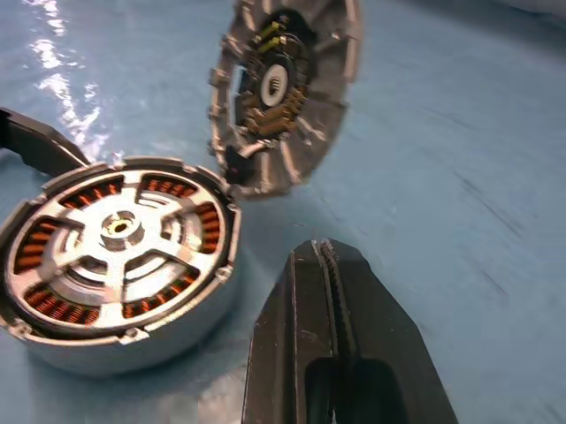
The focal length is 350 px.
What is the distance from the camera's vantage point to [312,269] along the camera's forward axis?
8.0 cm

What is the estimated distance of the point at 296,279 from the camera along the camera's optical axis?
77 mm

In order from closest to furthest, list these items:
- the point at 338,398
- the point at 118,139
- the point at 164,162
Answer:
the point at 338,398
the point at 164,162
the point at 118,139

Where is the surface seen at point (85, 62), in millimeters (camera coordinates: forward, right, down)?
(309, -174, -135)

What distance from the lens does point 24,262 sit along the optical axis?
125mm

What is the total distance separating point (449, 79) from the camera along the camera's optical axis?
31.3cm

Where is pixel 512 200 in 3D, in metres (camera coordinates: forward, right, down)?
(0.203, 0.136, -0.008)

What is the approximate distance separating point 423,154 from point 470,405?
0.154m

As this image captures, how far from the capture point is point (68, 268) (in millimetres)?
126

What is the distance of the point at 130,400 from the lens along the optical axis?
124mm

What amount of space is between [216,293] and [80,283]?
48mm

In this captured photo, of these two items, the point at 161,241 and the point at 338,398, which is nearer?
the point at 338,398

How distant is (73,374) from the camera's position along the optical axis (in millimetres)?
130

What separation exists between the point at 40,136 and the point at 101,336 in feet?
0.416

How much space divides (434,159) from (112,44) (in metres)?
0.315

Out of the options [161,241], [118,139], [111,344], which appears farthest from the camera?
[118,139]

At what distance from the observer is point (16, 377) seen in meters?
0.129

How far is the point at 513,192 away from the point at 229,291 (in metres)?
0.180

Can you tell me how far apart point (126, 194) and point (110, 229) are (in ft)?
0.065

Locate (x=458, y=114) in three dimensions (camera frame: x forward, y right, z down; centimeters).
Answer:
(26.9, 13.8, -7.7)

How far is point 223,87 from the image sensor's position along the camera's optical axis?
16.4 cm

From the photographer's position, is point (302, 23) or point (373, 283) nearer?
point (373, 283)

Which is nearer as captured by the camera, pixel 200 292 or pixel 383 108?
pixel 200 292
